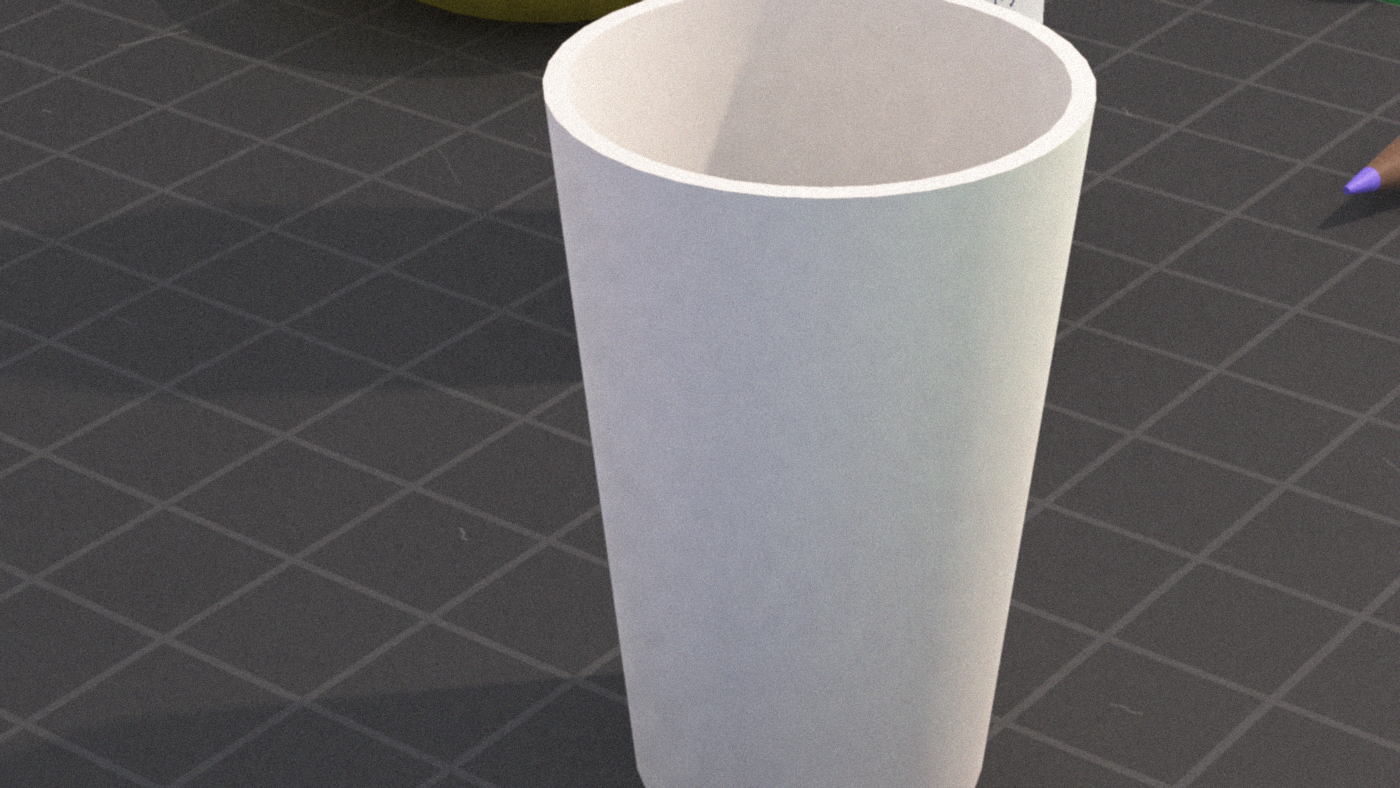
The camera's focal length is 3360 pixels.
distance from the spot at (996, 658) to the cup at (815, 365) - 68 mm
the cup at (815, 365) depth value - 413 mm
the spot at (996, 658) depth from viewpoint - 461 mm
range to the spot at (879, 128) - 465 mm
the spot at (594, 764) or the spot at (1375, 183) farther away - the spot at (1375, 183)
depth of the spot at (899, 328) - 411 mm
